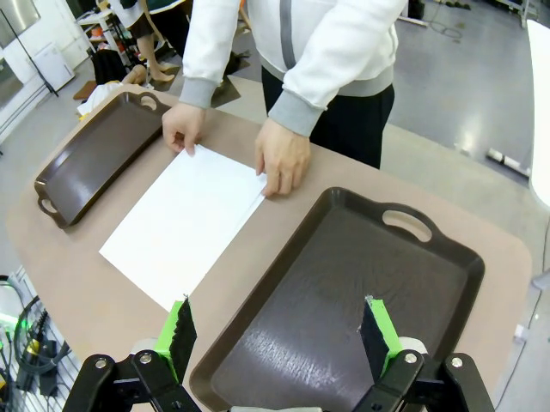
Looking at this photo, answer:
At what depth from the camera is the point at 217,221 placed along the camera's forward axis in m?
0.534

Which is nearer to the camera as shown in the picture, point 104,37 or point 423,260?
point 423,260

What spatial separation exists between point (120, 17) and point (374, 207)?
2.412 metres

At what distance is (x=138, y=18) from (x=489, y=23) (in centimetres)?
347.0

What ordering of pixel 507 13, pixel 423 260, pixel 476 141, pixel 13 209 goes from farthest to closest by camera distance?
pixel 507 13
pixel 476 141
pixel 13 209
pixel 423 260

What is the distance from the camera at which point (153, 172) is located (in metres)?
0.628

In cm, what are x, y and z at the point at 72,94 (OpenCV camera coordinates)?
(-239.3, -140.6, 285.9)

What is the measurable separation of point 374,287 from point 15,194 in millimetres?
3118

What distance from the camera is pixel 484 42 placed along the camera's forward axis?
216.0 centimetres

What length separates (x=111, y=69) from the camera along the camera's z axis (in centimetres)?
241.9

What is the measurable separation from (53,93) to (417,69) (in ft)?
13.344

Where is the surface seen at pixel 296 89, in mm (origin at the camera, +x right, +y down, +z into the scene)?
(30, -197, 459)

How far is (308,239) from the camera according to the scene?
1.579ft

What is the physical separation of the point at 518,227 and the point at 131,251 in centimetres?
172.8

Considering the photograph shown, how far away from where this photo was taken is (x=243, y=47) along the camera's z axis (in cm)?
246.9

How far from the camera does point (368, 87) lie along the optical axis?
0.662 m

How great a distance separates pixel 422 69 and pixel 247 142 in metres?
2.052

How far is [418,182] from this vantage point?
4.994ft

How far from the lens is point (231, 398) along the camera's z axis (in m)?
0.374

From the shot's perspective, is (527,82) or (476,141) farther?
(527,82)

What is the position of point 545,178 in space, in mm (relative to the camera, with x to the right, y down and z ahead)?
(568, -79, 477)

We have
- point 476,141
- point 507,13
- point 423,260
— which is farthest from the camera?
point 507,13

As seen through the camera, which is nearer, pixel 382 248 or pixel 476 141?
pixel 382 248
